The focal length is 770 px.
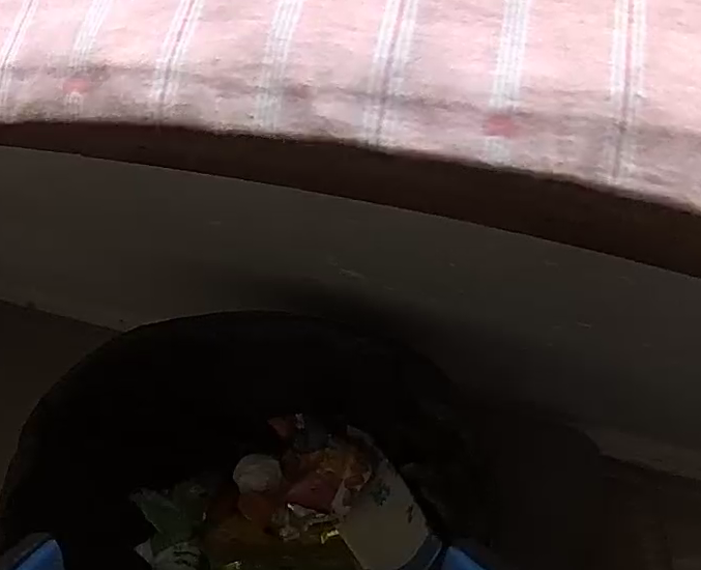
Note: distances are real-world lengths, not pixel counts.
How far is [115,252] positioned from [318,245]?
176 millimetres

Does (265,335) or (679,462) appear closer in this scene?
(265,335)

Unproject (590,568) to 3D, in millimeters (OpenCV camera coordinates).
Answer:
(220, 246, 634)

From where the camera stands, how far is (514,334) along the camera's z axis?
397mm

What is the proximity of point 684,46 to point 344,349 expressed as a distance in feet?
1.004

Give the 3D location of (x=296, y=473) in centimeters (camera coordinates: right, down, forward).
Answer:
(-3.6, 12.9, 51.9)

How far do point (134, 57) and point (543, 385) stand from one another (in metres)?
0.397

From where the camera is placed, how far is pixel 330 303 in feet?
1.457

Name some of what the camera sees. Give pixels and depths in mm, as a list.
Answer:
- bin [63, 449]: 437 mm

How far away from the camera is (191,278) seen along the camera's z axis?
1.566 ft

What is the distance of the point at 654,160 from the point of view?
0.421 ft

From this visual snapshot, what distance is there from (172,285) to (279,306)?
0.077 metres

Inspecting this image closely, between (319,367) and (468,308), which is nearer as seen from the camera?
(468,308)

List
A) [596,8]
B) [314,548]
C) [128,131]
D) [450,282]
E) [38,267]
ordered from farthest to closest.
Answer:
1. [38,267]
2. [314,548]
3. [450,282]
4. [128,131]
5. [596,8]

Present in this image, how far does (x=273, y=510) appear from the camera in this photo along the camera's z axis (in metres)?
0.518

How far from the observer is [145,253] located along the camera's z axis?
0.448m

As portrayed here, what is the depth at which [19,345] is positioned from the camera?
2.794 ft

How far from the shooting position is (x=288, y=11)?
0.147 metres
